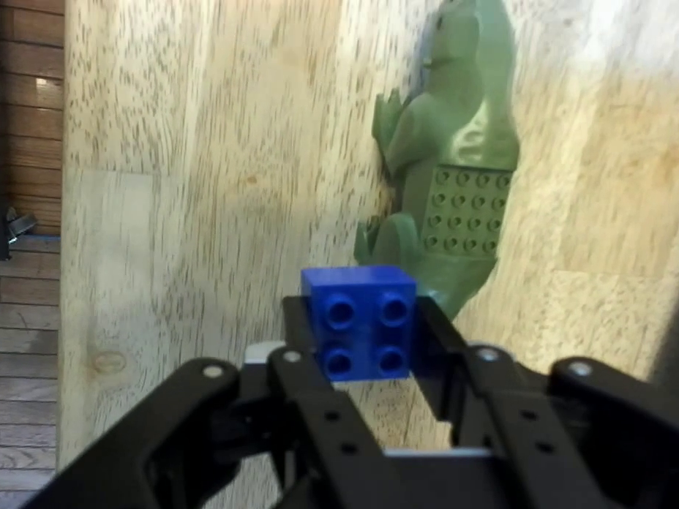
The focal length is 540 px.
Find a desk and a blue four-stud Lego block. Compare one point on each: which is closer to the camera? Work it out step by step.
Desk: pixel (231, 220), depth ≈ 24.3 cm
Blue four-stud Lego block: pixel (361, 329), depth ≈ 16.2 cm
Comparison: 16.2 < 24.3
Closer: blue four-stud Lego block
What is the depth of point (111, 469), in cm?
9.0
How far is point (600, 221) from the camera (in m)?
0.271
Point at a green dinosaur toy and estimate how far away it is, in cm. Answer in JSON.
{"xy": [451, 155], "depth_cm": 19.3}
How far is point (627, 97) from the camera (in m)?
0.255
